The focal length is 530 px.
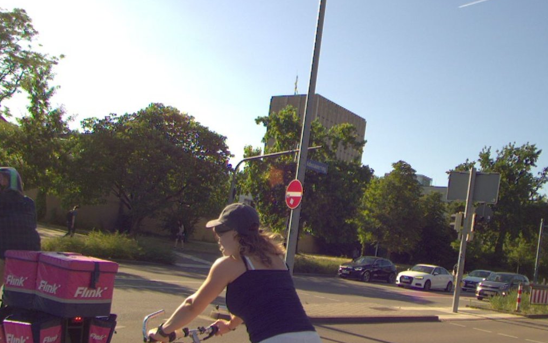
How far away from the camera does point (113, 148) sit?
32.0m

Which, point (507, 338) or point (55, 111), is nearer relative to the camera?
point (507, 338)

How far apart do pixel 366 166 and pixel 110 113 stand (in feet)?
68.0

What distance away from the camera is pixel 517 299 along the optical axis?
20226 millimetres

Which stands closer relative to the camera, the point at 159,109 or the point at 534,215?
the point at 159,109

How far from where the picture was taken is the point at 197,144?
103 feet

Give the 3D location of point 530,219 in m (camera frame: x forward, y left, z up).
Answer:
(72.05, -36.30, -6.35)

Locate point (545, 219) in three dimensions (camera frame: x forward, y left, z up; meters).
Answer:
(68.98, -36.90, -6.03)

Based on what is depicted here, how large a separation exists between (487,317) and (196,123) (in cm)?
1976

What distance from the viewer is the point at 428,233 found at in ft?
227

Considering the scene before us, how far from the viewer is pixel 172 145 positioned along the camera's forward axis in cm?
2986

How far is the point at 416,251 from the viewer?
68403 mm

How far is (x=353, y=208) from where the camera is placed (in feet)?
134

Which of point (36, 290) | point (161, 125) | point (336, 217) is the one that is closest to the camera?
point (36, 290)

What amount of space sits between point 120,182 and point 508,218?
54267 millimetres

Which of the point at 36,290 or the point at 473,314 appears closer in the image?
the point at 36,290

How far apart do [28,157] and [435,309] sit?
15.4 m

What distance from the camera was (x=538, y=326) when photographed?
15.2 meters

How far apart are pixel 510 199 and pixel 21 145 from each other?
6417 centimetres

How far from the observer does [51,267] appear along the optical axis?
431 cm

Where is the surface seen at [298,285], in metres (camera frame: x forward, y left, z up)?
(2.24, -0.11, -0.47)

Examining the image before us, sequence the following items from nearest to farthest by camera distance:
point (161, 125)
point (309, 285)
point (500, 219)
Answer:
point (309, 285), point (161, 125), point (500, 219)

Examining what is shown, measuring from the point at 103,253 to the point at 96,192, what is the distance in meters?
7.86
